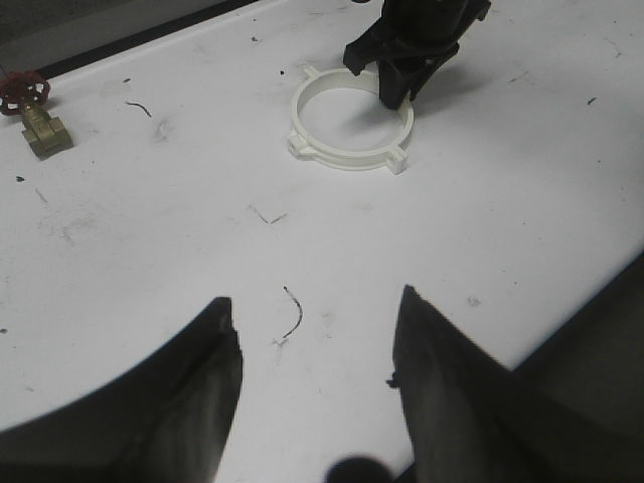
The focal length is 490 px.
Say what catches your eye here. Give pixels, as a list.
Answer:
- ring (332,155)

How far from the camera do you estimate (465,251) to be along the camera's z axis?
1.370 feet

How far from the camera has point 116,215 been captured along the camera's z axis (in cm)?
42.0

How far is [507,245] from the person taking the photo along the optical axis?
42.3 cm

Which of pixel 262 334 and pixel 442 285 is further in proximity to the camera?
pixel 442 285

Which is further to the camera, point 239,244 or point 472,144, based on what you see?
point 472,144

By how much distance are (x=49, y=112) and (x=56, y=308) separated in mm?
215

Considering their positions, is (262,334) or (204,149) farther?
(204,149)

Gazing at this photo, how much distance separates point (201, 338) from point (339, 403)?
10.62 inches

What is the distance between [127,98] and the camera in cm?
50.0

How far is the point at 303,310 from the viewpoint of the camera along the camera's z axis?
380 millimetres

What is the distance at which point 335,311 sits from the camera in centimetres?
38.1

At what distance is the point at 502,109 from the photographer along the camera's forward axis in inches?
20.41

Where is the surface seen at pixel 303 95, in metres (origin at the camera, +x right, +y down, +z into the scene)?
(-0.020, -0.125, 0.497)

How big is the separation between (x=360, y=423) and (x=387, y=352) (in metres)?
0.054

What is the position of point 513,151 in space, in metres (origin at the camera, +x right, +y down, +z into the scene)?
(0.187, -0.066, 0.486)

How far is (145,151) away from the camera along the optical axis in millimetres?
462

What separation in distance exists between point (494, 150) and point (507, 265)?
0.129 metres
